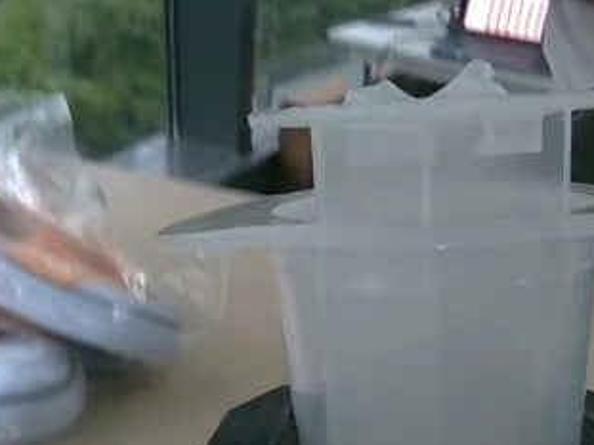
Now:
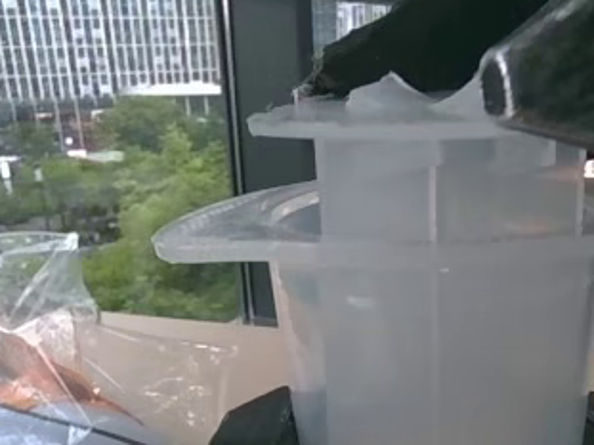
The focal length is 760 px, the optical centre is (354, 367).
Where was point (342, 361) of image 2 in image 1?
moved
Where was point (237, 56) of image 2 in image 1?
out of view
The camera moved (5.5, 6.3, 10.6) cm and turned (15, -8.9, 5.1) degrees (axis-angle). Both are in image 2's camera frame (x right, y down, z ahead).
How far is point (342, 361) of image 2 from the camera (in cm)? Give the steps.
Match in image 1: it moved, so can't triangulate
Depth ≈ 8.1 cm
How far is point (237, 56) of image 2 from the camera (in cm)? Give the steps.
Match in image 1: out of view, so can't triangulate
Depth ≈ 108.2 cm
